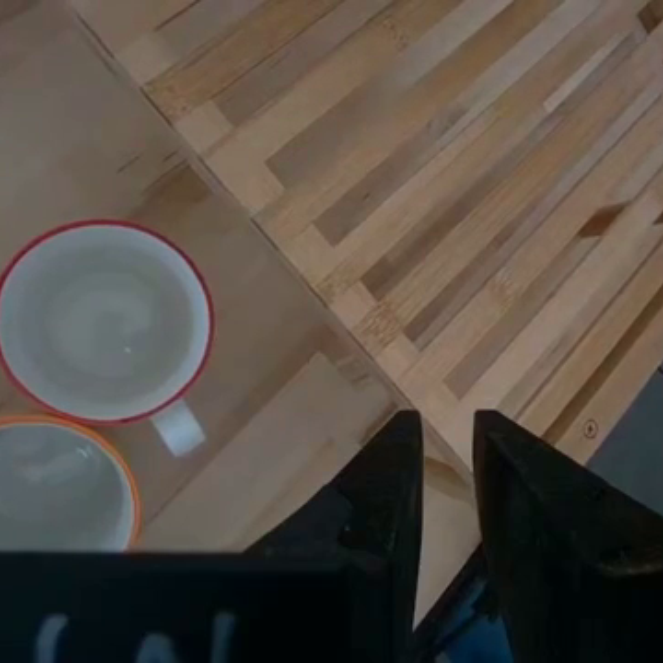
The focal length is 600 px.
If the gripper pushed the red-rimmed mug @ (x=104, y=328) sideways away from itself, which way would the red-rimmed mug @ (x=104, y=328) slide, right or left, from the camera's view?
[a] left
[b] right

a

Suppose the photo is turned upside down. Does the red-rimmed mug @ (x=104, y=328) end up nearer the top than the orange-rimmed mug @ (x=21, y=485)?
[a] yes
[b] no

b

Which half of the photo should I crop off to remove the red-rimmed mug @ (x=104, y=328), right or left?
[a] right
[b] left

b

